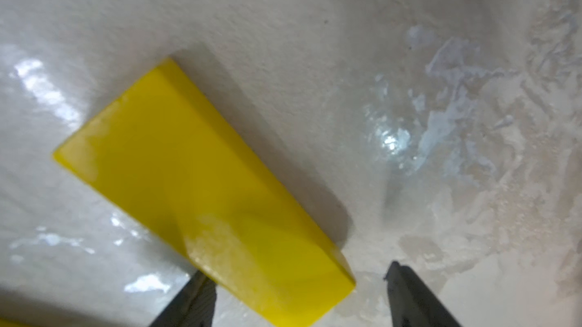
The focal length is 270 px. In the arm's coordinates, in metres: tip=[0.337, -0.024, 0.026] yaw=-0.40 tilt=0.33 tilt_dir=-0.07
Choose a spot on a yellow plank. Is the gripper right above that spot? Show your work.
Yellow plank: pixel (158, 152)
Going straight down, the gripper lands at: (311, 281)
Error right in the image ≈ -0.037 m
Error up in the image ≈ 0.053 m
Image right, in the arm's axes = (cos(yaw), sin(yaw)) = (cos(-0.40), sin(-0.40)) = (0.921, -0.389)
Image up, in the arm's axes = (-sin(yaw), cos(yaw)) = (0.389, 0.921)
Move = error right * image right + error up * image up = -0.037 * (0.921, -0.389) + 0.053 * (0.389, 0.921) = (-0.013, 0.063) m
Target = tip + move = (0.337, -0.024) + (-0.013, 0.063) = (0.324, 0.039) m
Length of the move = sqrt((-0.013)^2 + 0.063^2) = 0.064 m
Lined up (within 0.02 m)? 0.064 >= 0.02, so no
